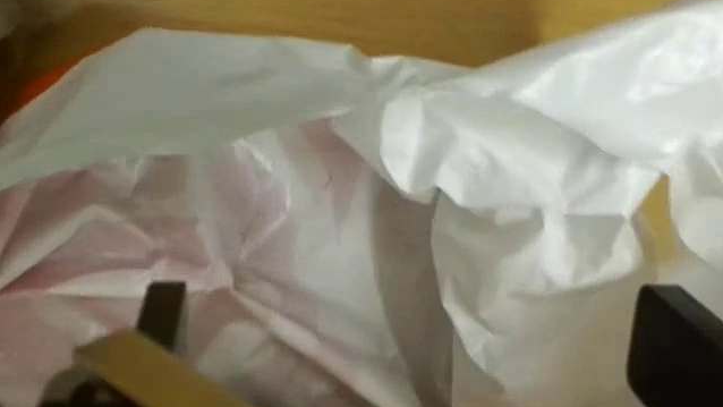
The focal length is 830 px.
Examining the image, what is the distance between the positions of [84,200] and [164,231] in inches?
1.24

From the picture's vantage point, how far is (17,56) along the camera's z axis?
0.253 metres

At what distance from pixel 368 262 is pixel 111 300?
96mm

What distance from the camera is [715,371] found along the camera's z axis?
14.2 cm

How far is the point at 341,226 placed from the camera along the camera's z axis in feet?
1.013

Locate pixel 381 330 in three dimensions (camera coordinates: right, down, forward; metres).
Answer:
(0.007, 0.048, 0.319)

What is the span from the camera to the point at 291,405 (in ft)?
1.043

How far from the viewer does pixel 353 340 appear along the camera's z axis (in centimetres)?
31.8

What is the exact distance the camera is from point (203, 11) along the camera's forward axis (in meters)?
0.304

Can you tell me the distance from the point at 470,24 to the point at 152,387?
276 mm

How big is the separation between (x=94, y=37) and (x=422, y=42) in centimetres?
13.5

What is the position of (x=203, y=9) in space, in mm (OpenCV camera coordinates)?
(-59, -72, 304)

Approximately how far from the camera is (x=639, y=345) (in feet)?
0.549

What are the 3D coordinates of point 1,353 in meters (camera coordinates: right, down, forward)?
(-0.124, 0.052, 0.274)

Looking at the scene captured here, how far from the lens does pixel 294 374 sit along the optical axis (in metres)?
0.317

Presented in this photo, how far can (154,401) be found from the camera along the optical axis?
10.5 centimetres
